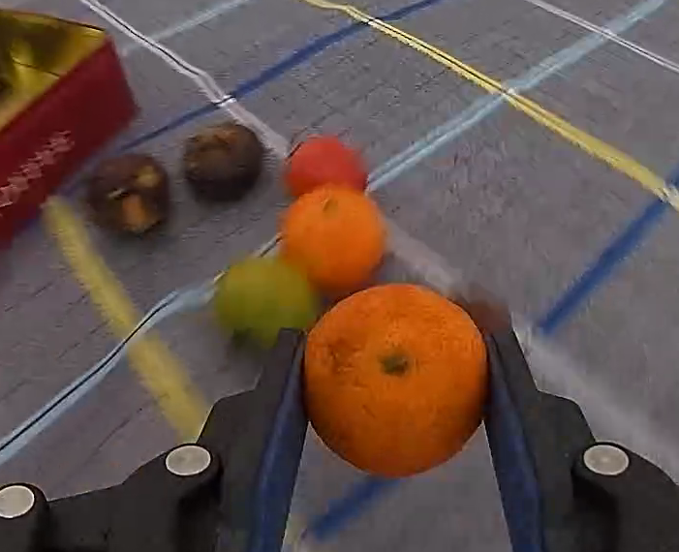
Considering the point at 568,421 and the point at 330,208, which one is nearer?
the point at 568,421

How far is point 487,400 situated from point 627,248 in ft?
0.514

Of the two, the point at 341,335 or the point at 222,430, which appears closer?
the point at 222,430

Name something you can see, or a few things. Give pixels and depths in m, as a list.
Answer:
- orange [394, 380]: 0.110 m

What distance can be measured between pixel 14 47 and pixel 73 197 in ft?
0.549

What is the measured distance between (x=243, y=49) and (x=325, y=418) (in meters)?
0.291

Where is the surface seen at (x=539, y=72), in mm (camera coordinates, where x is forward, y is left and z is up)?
(311, -113, 115)

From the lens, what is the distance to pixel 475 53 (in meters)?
0.326

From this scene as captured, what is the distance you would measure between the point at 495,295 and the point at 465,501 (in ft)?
0.271

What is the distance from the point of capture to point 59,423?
0.671 feet

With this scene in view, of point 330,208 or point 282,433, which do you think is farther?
point 330,208

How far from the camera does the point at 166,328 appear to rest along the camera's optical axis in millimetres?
228

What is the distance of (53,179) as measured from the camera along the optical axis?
0.910ft

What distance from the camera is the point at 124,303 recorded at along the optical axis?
0.774ft

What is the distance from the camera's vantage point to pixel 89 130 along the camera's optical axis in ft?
0.944

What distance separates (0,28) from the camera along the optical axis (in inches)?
13.42

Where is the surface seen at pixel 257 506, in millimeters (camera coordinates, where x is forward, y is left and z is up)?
(77, 12, -31)

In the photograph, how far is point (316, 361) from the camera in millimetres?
118
